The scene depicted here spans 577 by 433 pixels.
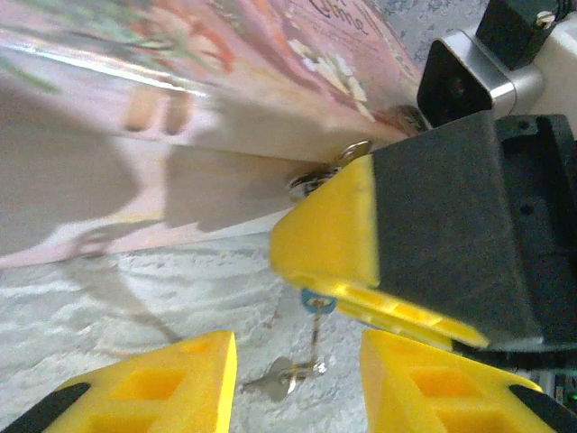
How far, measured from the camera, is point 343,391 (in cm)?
16.9

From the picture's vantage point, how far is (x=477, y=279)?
81 mm

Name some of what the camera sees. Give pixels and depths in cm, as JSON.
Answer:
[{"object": "key", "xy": [270, 383], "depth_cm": 14.5}]

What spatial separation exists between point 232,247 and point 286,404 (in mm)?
71

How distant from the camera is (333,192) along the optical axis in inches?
4.01

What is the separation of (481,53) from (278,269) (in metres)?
0.11

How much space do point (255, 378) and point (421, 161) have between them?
10.5cm

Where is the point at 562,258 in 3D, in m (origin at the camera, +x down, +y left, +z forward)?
(0.010, -0.067, 0.087)

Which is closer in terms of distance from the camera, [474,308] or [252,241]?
[474,308]

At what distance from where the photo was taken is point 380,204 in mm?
93

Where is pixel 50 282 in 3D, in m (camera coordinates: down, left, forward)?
(0.021, 0.076, 0.109)

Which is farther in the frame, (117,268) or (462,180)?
(117,268)

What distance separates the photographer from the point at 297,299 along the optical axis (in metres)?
0.18

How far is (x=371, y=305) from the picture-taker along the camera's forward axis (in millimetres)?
92

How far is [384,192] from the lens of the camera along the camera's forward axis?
0.09 meters

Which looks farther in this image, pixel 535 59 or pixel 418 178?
pixel 535 59

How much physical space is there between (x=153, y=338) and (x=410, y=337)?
8.6 centimetres

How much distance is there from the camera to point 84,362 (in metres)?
0.11
